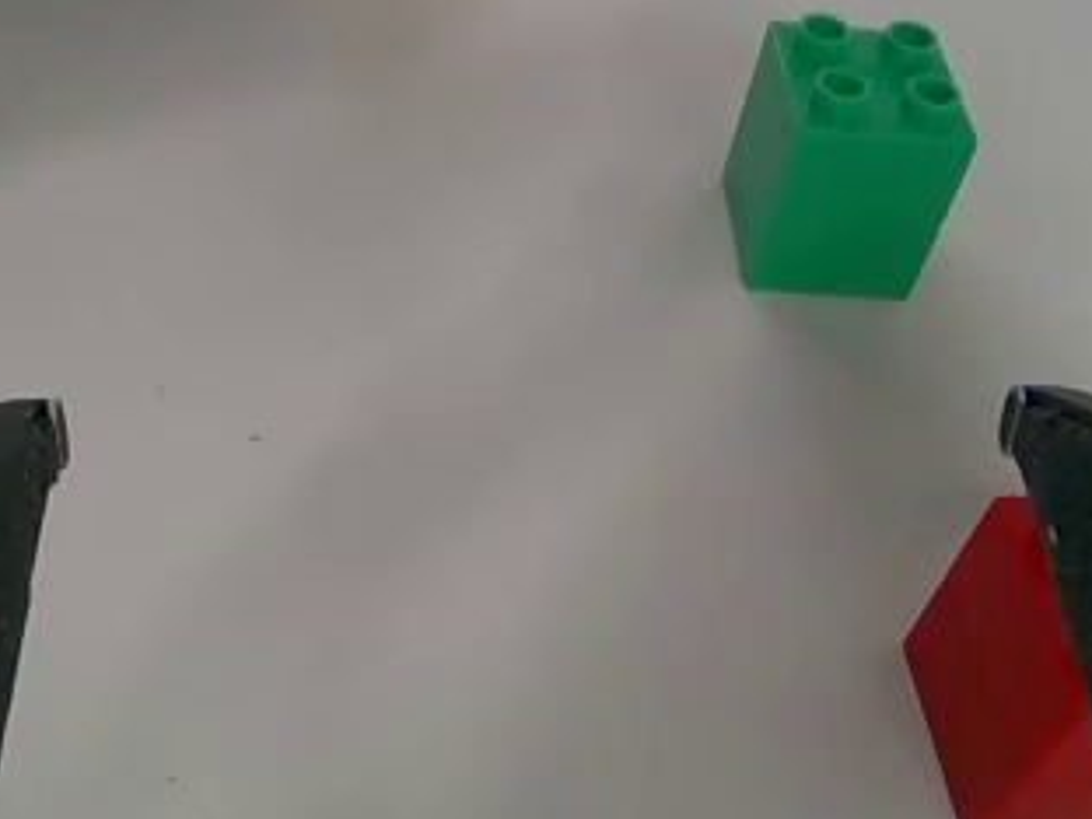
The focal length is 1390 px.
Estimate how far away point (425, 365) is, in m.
0.23
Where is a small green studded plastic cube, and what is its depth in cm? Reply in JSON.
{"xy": [855, 138], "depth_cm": 22.9}
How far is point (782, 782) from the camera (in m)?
0.19
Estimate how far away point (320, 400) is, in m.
0.23
